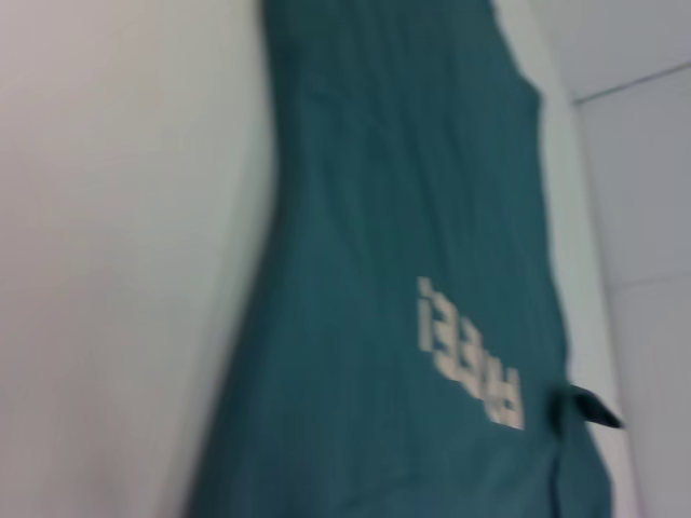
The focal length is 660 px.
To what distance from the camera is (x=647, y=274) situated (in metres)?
1.00

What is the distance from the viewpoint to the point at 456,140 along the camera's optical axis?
1.741ft

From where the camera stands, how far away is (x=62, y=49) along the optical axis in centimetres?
20.3

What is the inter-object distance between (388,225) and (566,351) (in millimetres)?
379

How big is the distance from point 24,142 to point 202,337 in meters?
0.08

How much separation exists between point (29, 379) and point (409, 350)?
227mm

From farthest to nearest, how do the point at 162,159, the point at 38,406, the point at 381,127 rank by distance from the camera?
the point at 381,127 > the point at 162,159 > the point at 38,406

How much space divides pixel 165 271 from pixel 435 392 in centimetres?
21.0

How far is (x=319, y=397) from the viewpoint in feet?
0.88

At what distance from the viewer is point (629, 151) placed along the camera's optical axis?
110.0 centimetres

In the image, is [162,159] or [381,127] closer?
[162,159]

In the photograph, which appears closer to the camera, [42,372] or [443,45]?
[42,372]

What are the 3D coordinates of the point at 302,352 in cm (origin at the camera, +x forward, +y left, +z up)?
(26.6, 1.4, -3.6)

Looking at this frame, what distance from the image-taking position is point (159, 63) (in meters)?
0.24

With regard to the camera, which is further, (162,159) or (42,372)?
(162,159)

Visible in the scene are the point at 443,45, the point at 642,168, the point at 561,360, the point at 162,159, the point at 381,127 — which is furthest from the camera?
the point at 642,168

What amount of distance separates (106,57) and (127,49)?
1.2 cm

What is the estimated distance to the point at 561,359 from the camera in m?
0.66

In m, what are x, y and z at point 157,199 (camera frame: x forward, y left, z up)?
(0.224, 0.061, 0.022)

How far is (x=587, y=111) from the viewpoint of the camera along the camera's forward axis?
3.861ft

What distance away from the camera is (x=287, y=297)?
0.870 feet

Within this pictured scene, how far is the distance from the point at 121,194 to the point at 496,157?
0.48 metres

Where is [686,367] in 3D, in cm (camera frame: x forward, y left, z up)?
(91.6, -47.9, -14.3)
